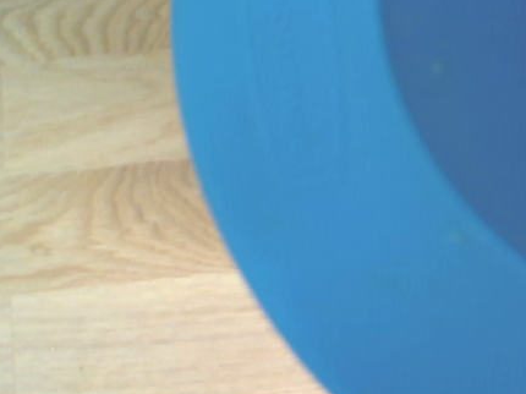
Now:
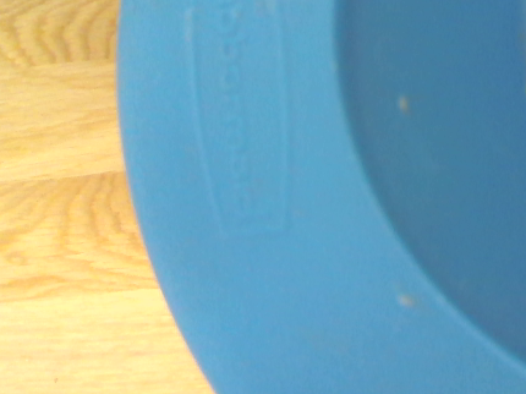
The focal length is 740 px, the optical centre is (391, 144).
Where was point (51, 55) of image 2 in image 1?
[71, 49]
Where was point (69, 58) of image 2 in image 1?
[88, 51]
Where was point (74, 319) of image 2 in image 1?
[98, 309]
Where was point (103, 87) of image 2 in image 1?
[123, 80]
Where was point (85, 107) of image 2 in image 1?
[105, 99]
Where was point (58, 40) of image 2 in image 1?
[76, 35]
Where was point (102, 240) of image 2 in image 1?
[124, 230]
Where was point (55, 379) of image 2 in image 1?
[81, 368]
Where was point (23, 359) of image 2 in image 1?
[49, 348]
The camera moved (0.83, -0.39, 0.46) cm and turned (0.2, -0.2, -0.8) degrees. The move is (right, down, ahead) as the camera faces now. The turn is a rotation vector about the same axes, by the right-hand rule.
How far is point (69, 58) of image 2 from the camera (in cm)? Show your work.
Same point in image 1: (88, 51)
Lens distortion: small
Without the rotation = (88, 51) rotated by (-0.2, 0.2, 0.8) degrees = (92, 50)
Disparity in x = 92 - 69 = 23 px
Pixels from centre = 92 - 391 = -299 px
Depth = (focal length × move right - pixels from centre × move ahead) / disparity = (740 × 0.83 - (-299) × 0.46) / 23 = (614.2 - (-137.54)) / 23 = 751.74 / 23 = 32.7 cm
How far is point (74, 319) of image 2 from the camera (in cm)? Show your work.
Same point in image 1: (98, 309)
Lens distortion: small
Without the rotation = (98, 309) rotated by (-0.2, 0.2, 0.8) degrees = (98, 307)
Disparity in x = 98 - 74 = 24 px
Pixels from centre = 98 - 391 = -293 px
Depth = (focal length × move right - pixels from centre × move ahead) / disparity = (740 × 0.83 - (-293) × 0.46) / 24 = (614.2 - (-134.78)) / 24 = 748.98 / 24 = 31.2 cm
